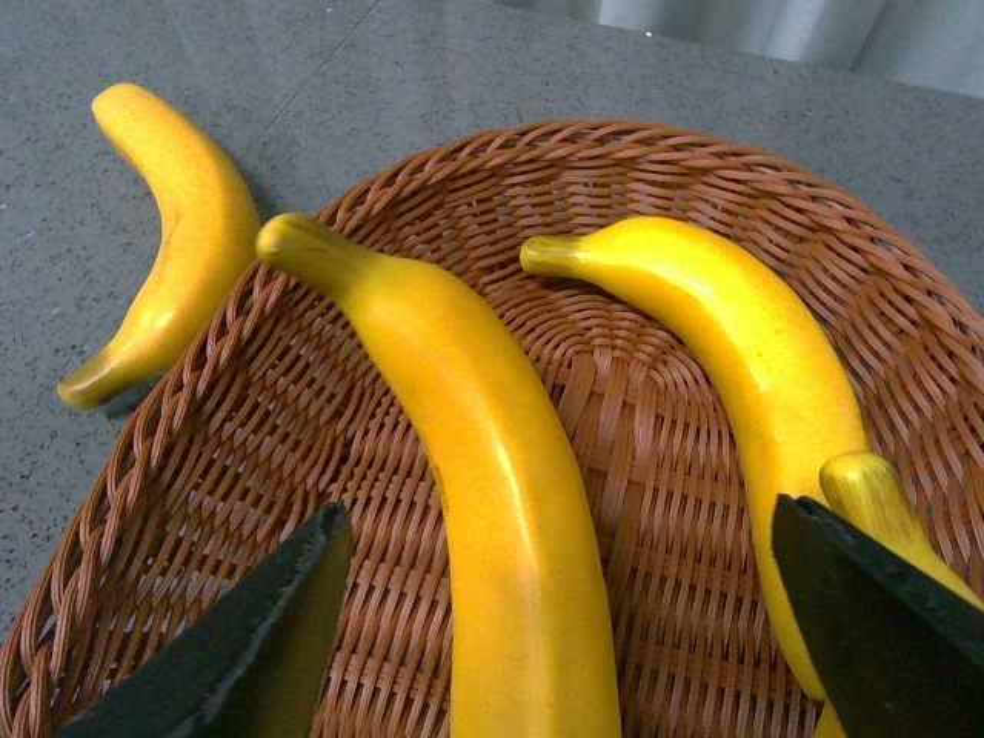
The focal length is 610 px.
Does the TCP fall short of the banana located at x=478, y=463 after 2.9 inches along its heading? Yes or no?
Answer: no
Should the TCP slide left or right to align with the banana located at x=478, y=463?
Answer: left
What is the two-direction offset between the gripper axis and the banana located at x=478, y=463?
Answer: left: 0.5 inches, then down: 1.1 inches
